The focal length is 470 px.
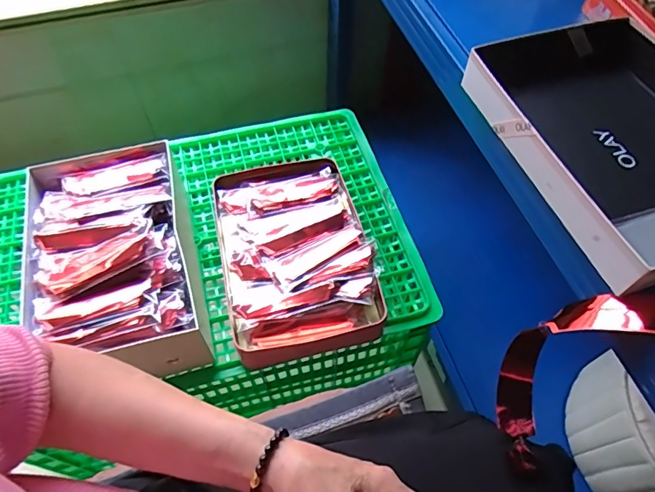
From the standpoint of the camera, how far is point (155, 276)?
1.964ft

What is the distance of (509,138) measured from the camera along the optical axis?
507 millimetres

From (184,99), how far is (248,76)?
0.608 ft

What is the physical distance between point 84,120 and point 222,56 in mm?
400

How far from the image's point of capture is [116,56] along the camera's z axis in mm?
1067

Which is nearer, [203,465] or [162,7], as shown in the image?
[203,465]

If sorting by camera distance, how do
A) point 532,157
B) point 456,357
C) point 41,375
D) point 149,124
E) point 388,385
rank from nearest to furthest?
1. point 41,375
2. point 532,157
3. point 388,385
4. point 456,357
5. point 149,124

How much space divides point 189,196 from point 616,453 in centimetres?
78.5

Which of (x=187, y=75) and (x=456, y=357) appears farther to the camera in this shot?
(x=187, y=75)

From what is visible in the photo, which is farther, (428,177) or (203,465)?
(428,177)

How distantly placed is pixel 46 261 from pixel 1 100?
724 millimetres

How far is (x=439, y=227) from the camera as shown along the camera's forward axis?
1141 millimetres

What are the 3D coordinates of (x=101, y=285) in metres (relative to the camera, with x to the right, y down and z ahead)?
(-0.281, 0.049, 0.585)

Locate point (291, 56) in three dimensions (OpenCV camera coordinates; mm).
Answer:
(-100, -520, 1293)

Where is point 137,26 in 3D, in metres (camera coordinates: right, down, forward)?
(-0.406, -0.469, 1.005)

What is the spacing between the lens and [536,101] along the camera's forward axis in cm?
57.5

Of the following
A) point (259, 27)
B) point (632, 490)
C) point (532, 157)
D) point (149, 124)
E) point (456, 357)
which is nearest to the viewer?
point (532, 157)

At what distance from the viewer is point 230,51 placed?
1175mm

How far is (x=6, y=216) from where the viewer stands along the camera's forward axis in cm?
76.6

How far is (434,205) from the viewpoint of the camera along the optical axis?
1170mm

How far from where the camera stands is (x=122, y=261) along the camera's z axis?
58.7cm

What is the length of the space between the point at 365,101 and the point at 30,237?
878mm

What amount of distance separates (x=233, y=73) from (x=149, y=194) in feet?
2.382
